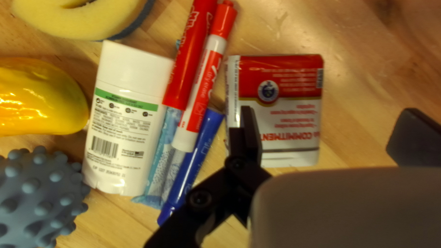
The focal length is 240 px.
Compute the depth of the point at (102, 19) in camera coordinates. About 16.0 cm from the camera.
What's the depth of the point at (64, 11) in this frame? Estimated at 15.8 cm.
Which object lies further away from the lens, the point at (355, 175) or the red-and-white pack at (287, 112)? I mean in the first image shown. The red-and-white pack at (287, 112) is deeper.
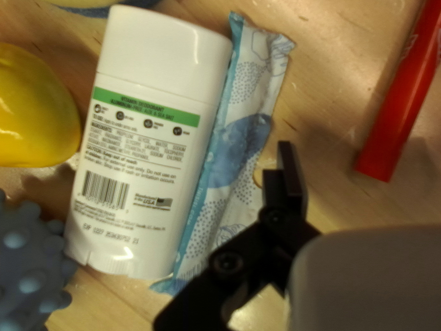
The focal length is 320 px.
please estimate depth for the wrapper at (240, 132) 14.8 cm, roughly.
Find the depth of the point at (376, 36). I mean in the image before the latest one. Roughly 20.8 cm.
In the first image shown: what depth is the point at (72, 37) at Somewhere near 16.4 cm.
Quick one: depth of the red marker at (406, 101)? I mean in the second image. Its depth is about 14.6 cm.
